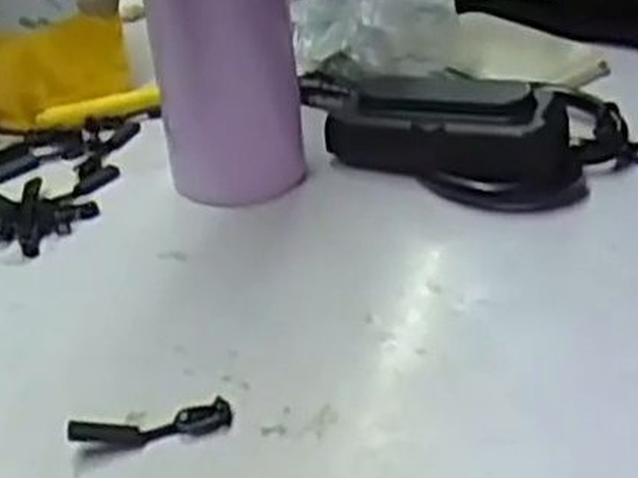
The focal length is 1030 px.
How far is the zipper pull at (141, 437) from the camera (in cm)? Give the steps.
Opposite edges: (68, 440), (233, 412)
Physical size: about 5.6 cm
Size in the image = sqrt((233 - 68)^2 + (440 - 412)^2) = 167 px
Depth = focal length * physical size / size in the image = 1030 * 5.6 / 167 = 34.5 cm
